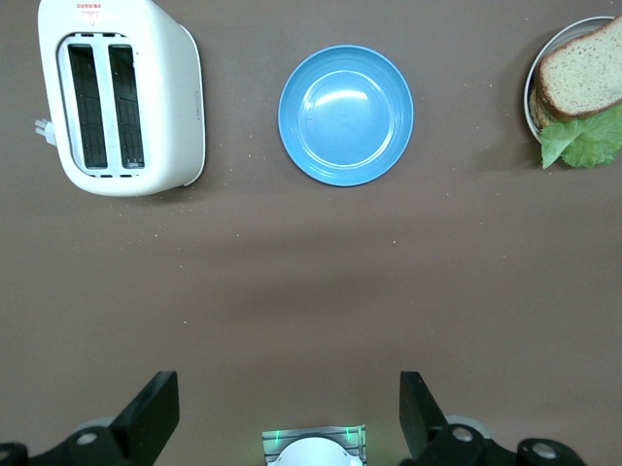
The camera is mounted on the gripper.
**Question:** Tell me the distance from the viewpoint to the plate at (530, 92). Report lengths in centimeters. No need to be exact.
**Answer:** 56 cm

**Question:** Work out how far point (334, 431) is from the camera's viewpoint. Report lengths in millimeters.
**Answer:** 708 mm

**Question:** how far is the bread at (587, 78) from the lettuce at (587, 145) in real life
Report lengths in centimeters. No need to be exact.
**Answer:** 9 cm

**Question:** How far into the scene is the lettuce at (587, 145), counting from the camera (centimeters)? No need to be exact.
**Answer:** 56 cm

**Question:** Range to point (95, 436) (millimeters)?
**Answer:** 104 mm

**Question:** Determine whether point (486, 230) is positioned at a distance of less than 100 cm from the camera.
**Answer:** yep

